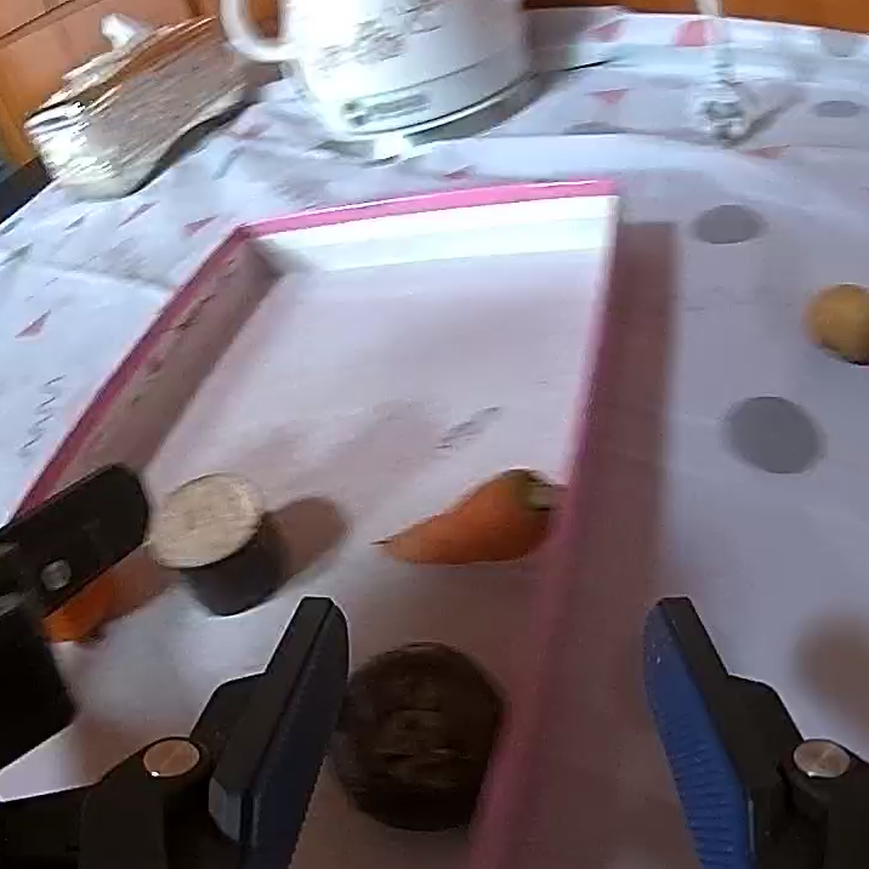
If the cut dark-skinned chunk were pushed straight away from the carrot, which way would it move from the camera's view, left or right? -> Left
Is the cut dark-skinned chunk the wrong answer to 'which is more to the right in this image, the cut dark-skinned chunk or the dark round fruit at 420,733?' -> Yes
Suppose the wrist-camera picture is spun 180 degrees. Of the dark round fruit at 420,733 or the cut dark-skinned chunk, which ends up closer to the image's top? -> The dark round fruit
